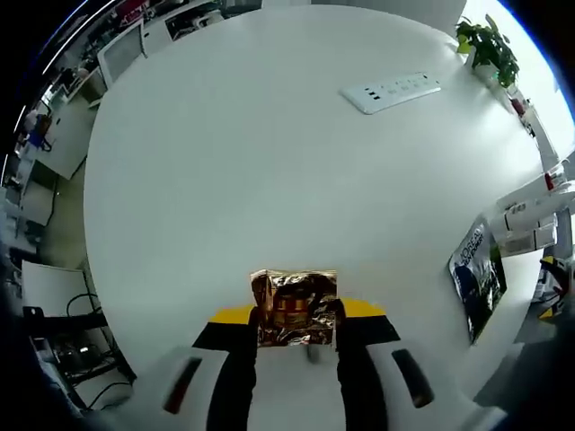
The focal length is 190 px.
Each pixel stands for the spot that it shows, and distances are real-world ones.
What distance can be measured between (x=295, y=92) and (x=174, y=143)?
0.540ft

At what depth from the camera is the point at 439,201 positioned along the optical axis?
0.17m

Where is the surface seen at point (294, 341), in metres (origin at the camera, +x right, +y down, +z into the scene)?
(0.002, 0.083, 0.105)

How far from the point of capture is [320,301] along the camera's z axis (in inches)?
4.35

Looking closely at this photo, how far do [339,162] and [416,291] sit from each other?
15.2 centimetres

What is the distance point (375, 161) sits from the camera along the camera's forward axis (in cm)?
18.0

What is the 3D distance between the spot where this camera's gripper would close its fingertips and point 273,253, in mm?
41

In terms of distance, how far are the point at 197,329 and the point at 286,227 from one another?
0.435ft

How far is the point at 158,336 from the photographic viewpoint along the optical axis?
0.14 metres

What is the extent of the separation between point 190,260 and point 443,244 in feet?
0.86

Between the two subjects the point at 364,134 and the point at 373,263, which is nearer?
the point at 373,263

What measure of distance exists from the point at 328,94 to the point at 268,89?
3.11 inches

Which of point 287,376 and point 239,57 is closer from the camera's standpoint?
point 287,376

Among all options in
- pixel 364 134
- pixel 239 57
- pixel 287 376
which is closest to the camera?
pixel 287 376

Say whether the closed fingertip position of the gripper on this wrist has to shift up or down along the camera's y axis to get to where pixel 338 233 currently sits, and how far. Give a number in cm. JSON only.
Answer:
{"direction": "up", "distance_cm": 3.5}

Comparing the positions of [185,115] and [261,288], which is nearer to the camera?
[261,288]

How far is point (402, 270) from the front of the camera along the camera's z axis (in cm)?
15.3

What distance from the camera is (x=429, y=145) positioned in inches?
7.40

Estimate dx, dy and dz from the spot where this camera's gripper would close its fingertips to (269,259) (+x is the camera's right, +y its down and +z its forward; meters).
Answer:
(-0.016, -0.013, 0.034)

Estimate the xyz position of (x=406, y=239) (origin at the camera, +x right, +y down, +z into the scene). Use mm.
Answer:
(112, 24, 160)

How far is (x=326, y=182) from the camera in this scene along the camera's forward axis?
174mm

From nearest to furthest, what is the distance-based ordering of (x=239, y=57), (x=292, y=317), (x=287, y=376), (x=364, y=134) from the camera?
(x=292, y=317) → (x=287, y=376) → (x=364, y=134) → (x=239, y=57)

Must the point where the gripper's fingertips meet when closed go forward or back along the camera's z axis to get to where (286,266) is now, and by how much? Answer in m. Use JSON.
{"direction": "forward", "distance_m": 0.032}

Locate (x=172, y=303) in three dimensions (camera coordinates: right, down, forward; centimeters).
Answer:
(-11.8, 8.8, 14.7)

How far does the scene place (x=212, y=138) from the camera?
190 mm

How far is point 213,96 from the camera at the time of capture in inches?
8.29

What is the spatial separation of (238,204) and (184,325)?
0.13 meters
